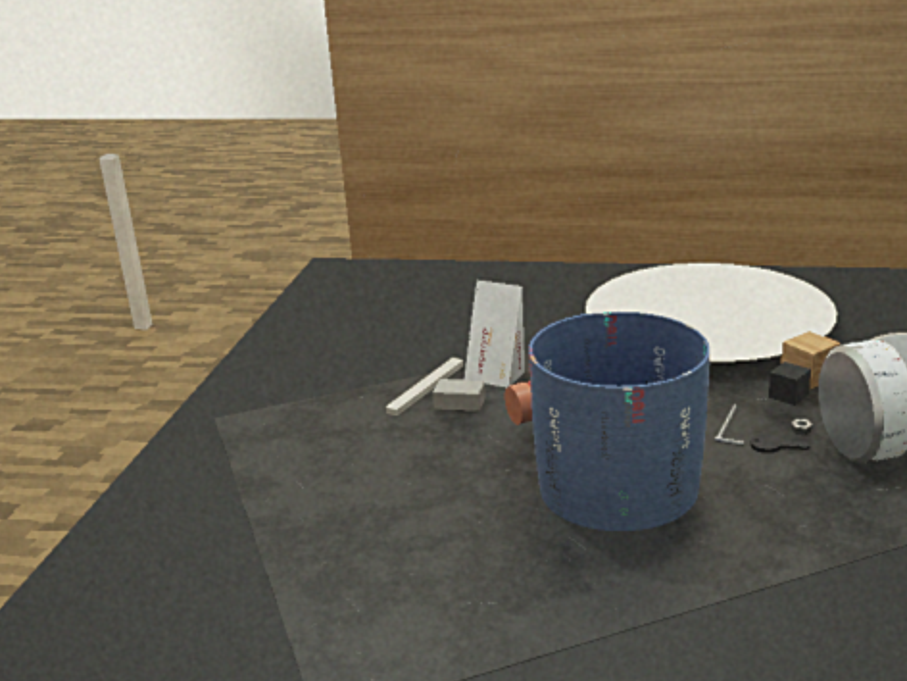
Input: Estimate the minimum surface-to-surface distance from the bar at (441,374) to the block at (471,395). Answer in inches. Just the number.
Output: 0.5
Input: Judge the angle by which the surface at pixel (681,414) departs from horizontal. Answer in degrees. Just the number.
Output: 89
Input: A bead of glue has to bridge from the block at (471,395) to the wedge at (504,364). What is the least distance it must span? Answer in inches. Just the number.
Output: 1.0
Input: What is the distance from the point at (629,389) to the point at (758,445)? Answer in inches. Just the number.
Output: 7.1
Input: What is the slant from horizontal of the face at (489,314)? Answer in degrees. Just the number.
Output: 68
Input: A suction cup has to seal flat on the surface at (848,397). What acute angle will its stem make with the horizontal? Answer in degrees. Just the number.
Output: 0
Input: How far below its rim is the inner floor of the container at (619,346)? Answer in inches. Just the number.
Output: 4.0
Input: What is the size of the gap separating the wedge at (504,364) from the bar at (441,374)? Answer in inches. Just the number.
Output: 0.5
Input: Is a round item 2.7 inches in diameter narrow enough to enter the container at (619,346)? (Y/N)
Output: Y
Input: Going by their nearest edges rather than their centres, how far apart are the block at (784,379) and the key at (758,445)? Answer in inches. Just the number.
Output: 2.3
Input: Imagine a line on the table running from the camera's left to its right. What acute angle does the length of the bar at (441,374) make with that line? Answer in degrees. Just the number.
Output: 58
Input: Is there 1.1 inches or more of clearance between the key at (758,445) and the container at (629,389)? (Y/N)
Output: Y
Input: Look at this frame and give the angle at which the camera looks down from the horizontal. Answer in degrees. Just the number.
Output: 24
